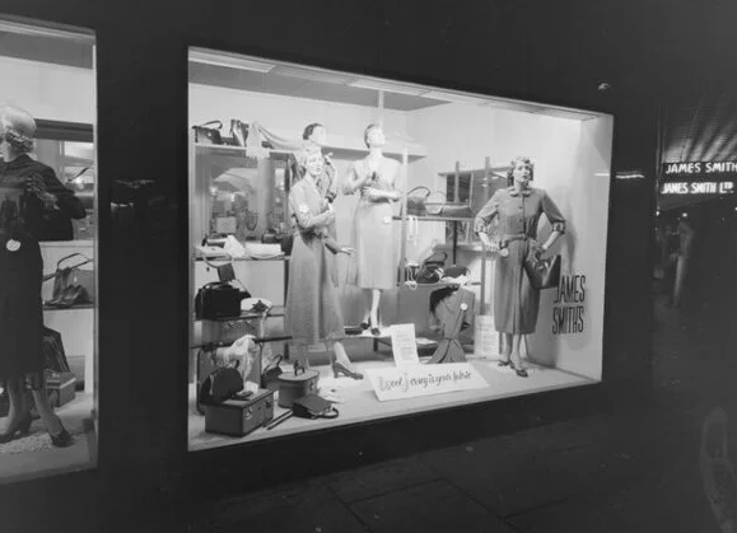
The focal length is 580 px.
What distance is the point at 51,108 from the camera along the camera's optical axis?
2672mm

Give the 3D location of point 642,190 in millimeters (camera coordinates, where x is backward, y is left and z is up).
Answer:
(-3666, -1736, 484)

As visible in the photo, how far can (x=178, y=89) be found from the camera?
254cm

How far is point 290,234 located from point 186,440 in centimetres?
150

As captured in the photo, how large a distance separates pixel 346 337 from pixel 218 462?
4.05ft

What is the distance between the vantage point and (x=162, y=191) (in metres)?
2.51

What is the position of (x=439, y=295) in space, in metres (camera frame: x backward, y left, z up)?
(-3.91, -0.48, -0.20)

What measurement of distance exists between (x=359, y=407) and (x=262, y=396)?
1.87 ft

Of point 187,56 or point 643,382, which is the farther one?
point 643,382

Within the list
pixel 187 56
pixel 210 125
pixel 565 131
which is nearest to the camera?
pixel 187 56

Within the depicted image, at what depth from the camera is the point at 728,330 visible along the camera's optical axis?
3.35 meters

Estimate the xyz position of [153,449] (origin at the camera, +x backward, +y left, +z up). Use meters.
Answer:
(-2.63, 0.99, -0.84)

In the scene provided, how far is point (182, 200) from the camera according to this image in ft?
8.40

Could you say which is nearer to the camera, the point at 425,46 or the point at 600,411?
the point at 425,46

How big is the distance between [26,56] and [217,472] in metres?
2.09

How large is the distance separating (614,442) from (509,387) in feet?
2.43

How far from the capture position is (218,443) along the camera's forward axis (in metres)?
2.87

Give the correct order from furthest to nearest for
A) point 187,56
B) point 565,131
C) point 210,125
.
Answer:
point 565,131, point 210,125, point 187,56

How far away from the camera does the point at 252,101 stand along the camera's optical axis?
326 centimetres

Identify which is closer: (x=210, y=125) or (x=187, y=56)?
(x=187, y=56)

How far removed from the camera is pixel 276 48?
269 centimetres

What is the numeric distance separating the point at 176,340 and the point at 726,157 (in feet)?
9.90

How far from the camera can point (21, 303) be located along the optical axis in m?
2.62
